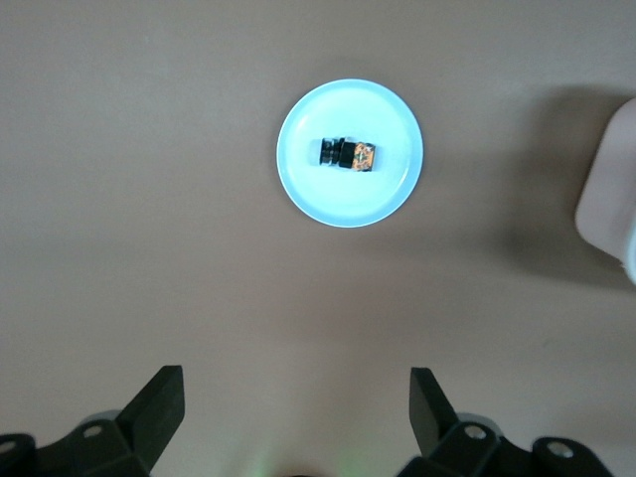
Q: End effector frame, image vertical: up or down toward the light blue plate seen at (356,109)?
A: up
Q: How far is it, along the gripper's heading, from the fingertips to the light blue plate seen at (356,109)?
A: 13.5 inches
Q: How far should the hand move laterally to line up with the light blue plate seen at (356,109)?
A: right by 2.1 inches
